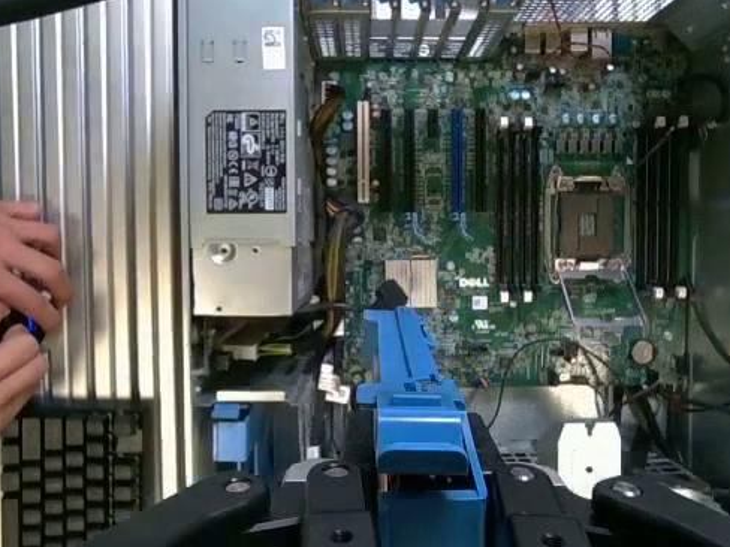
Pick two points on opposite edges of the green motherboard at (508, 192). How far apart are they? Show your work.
Actual size ≈ 26.4 cm
Endpoints: (502, 52), (515, 350)
Size in pixels = √((515 − 502)² + (350 − 52)²) = 298 px
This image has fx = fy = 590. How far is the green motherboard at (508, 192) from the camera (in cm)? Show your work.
Depth = focal length × actual size / size in pixels = 590 × 26.4 / 298 = 52.3 cm
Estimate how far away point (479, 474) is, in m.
0.112
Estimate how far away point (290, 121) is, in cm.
36.6
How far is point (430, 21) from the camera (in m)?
0.426
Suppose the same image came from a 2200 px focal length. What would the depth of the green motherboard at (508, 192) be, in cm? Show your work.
Depth = focal length × actual size / size in pixels = 2200 × 26.4 / 298 = 194.9 cm
